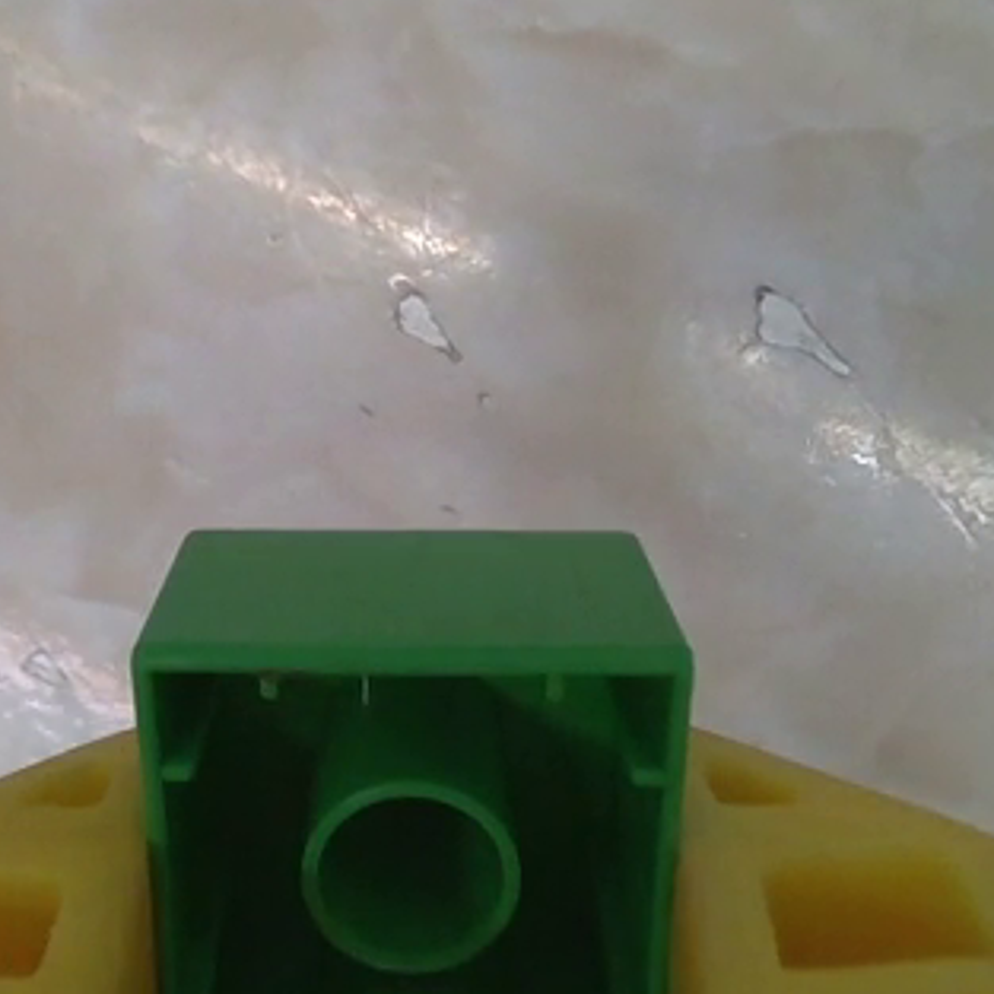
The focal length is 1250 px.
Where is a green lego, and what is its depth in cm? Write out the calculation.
Pixel: (414, 738)
Opposite edges: (144, 803), (681, 803)
Size in pixels = 681 - 144 = 537 px
Actual size ~ 3.1 cm
Depth = focal length * actual size / size in pixels = 1250 * 3.1 / 537 = 7.2 cm
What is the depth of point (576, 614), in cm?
7.5
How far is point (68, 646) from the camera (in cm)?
19.6
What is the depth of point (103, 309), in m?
0.193
